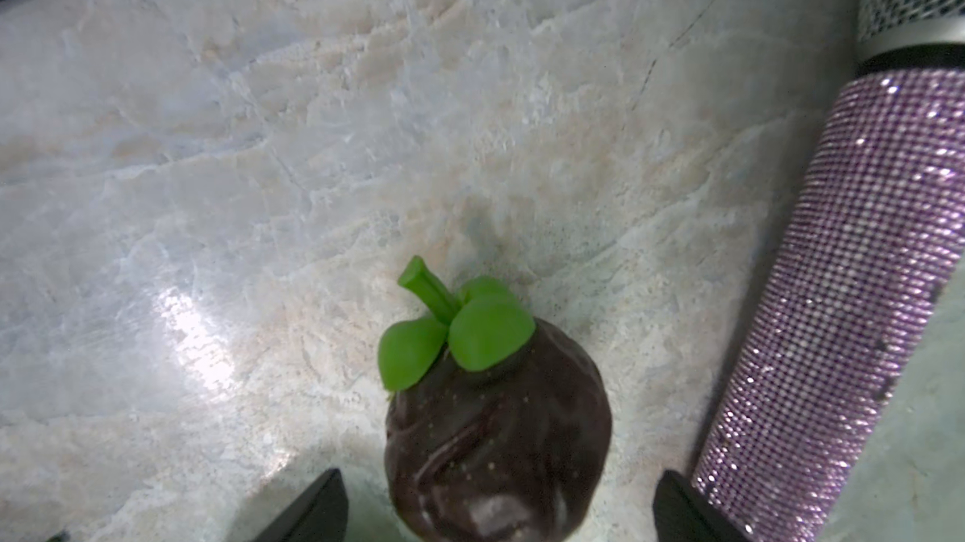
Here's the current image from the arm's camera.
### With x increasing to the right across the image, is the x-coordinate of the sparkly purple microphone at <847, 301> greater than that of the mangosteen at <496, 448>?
yes

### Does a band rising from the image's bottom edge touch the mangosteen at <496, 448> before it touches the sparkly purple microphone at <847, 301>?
yes

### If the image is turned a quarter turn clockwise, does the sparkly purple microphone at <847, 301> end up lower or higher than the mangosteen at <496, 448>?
lower

